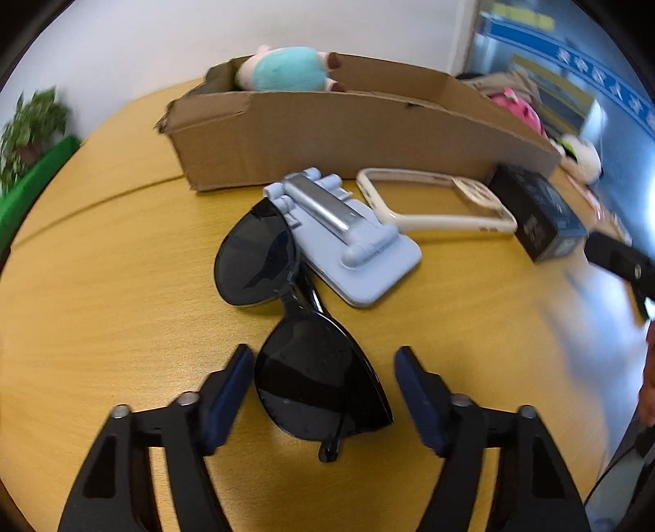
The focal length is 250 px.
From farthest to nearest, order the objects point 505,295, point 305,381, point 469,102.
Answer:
1. point 469,102
2. point 505,295
3. point 305,381

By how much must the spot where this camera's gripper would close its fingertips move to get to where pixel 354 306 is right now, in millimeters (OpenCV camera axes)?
(17, -22, 6)

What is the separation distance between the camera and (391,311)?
0.461 feet

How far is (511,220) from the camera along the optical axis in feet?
0.593

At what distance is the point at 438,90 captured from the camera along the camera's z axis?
0.389 meters

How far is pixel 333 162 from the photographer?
0.595 ft

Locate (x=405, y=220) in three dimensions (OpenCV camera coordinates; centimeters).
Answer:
(5.1, -3.9, 15.0)

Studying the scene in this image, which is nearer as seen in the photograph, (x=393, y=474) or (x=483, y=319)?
(x=393, y=474)

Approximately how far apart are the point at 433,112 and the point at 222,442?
22.6 cm

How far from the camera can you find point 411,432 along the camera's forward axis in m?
0.104

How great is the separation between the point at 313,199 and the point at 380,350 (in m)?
0.099

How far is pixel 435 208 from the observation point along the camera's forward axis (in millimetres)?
195

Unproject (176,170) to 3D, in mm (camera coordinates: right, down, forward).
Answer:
(-155, -117, 213)

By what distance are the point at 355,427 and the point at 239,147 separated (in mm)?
183

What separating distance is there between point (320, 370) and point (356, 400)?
2.0 cm

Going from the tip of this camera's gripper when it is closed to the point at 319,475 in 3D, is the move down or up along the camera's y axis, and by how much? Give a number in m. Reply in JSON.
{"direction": "down", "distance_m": 0.054}

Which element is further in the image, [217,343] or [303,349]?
[217,343]

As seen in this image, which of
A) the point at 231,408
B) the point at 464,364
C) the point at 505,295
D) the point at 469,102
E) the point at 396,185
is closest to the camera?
the point at 231,408

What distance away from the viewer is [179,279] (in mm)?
144

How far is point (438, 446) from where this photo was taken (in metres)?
0.061

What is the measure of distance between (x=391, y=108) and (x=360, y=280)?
4.84 inches

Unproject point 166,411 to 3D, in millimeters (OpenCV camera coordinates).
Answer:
(-52, 43, 63)

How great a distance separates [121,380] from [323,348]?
12.3 centimetres

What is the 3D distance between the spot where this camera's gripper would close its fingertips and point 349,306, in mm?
27

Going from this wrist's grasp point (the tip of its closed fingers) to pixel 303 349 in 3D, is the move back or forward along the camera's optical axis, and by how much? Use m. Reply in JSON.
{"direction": "back", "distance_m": 0.027}

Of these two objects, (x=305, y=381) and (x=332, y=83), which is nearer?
(x=305, y=381)

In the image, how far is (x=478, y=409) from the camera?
0.210ft
